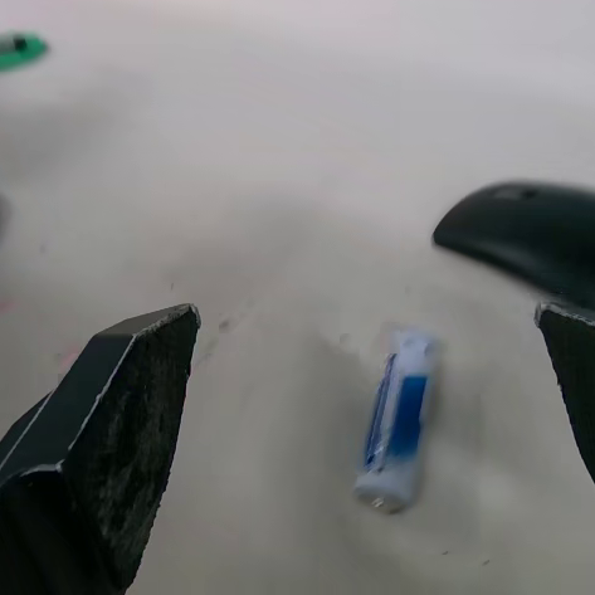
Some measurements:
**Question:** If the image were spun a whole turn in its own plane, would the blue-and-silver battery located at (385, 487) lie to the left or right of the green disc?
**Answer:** right

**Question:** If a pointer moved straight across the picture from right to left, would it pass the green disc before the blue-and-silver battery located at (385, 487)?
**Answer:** no

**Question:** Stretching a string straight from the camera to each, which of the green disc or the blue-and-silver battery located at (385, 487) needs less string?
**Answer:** the blue-and-silver battery

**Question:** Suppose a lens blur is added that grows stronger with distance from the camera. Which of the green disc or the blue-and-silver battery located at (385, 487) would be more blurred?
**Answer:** the green disc

